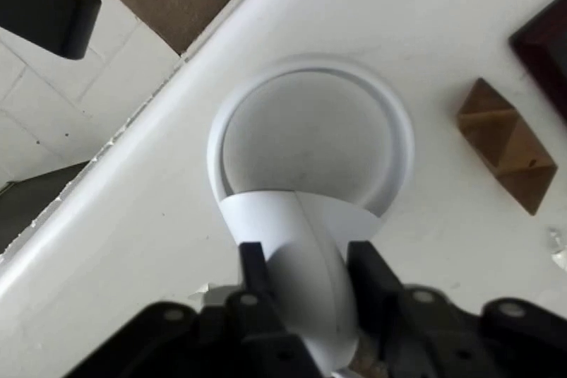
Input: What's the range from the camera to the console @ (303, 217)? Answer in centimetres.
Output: 18.7cm
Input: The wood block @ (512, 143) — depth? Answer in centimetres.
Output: 23.0cm
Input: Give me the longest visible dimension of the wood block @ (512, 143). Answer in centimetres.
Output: 6.0cm
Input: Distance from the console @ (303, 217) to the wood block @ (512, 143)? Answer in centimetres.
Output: 11.4cm
